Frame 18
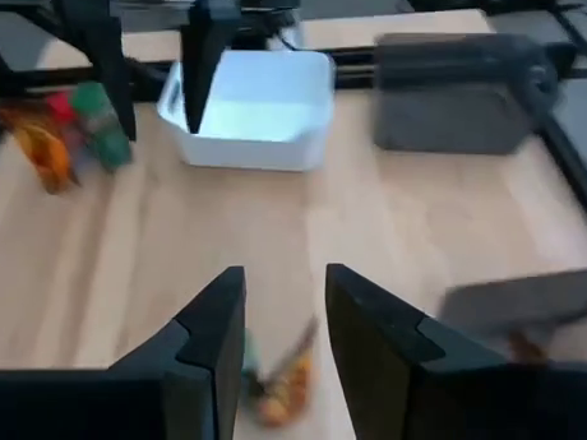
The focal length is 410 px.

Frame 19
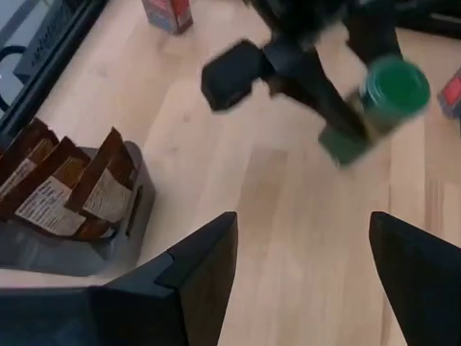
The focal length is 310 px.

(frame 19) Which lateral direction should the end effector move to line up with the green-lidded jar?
Right
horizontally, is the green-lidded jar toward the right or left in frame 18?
Left
